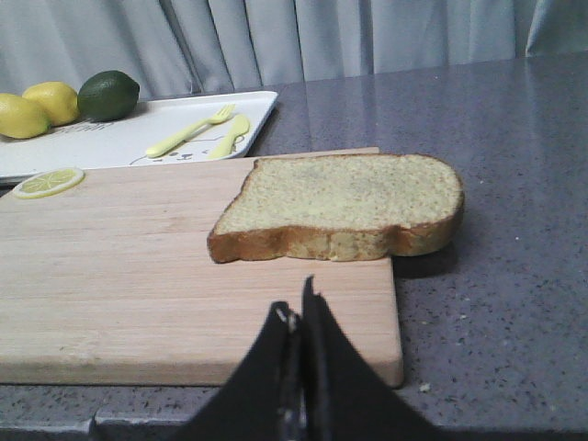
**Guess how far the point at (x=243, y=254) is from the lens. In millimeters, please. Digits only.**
260

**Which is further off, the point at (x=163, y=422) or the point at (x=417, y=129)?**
point at (x=417, y=129)

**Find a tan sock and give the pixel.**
Not found.

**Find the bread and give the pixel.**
(x=344, y=205)

